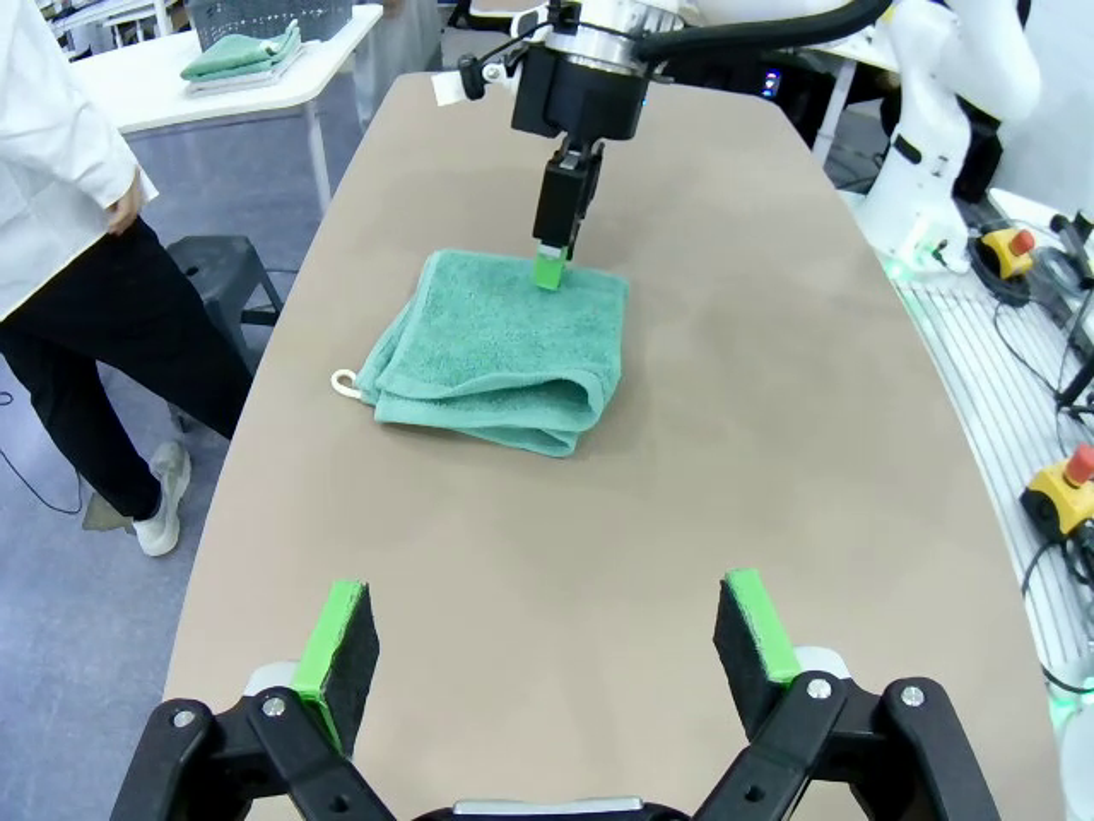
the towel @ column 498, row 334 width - 19 centimeters
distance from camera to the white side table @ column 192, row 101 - 82 centimeters
